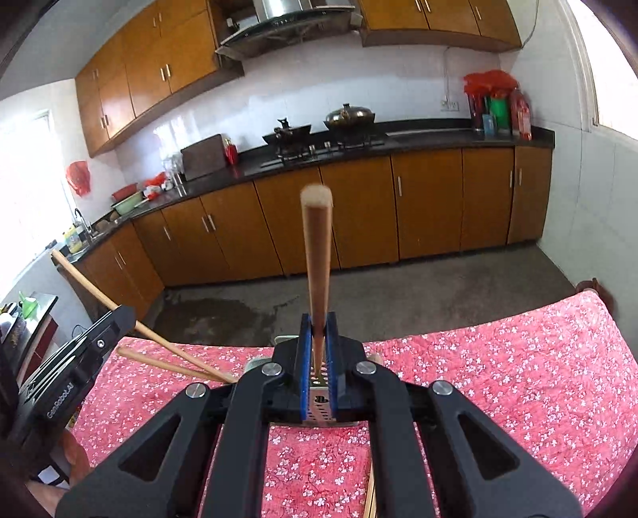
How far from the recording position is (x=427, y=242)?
142.7 cm

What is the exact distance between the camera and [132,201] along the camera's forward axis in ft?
5.873

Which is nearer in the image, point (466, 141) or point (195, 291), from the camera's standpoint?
point (466, 141)

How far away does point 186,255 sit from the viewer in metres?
1.661

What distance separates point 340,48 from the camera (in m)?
1.268

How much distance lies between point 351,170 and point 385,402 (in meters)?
1.295

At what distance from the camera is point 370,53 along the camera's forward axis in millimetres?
1265

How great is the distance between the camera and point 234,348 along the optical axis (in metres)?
0.445

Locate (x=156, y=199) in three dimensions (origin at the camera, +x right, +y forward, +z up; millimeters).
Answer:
(-1325, 1666, 488)

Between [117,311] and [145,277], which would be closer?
[117,311]

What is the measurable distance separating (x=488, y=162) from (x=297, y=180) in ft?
3.658

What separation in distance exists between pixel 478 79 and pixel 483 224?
3.543 feet

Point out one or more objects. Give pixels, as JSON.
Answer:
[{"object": "loose chopstick", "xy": [372, 495]}]

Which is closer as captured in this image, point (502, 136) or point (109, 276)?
point (502, 136)

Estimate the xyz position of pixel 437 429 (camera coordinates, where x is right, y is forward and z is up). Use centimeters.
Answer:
(3.4, 5.2, -4.9)

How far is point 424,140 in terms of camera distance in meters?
1.200

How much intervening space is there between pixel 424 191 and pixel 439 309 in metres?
0.650

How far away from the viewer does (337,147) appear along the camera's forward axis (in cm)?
131.4
